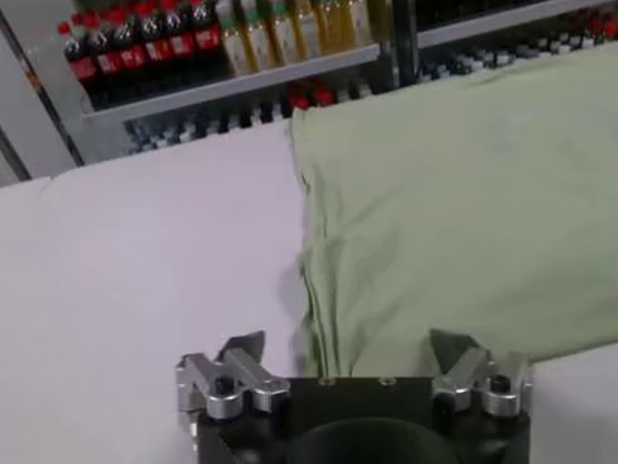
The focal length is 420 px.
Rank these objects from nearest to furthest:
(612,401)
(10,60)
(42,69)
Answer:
(612,401), (42,69), (10,60)

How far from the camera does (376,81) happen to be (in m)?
1.352

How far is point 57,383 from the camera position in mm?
281

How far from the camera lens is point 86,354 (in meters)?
0.298

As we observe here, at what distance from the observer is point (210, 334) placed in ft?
0.942

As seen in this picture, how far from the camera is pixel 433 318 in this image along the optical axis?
25.9 centimetres

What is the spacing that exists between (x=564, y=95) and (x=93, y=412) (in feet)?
1.806

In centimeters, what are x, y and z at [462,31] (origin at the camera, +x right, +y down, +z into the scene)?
(44.8, -58.2, 120.2)

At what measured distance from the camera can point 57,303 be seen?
354mm

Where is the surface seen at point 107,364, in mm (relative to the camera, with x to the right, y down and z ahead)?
(-137, 90, 285)

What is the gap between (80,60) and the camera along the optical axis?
1192mm

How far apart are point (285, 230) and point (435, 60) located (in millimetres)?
1320

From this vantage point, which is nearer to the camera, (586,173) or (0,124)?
(586,173)

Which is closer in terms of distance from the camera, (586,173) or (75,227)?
(586,173)

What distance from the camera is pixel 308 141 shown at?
515 mm

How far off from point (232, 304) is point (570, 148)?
0.337m

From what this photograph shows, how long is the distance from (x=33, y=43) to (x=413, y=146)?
1138 mm

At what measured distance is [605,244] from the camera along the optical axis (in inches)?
10.72

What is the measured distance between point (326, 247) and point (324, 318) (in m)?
0.075

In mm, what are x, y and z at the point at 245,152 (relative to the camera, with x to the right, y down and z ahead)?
(-79, -99, 527)

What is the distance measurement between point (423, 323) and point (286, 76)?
3.652 ft

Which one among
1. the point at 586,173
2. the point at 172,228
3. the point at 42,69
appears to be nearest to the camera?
the point at 586,173

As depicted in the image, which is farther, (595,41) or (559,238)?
(595,41)
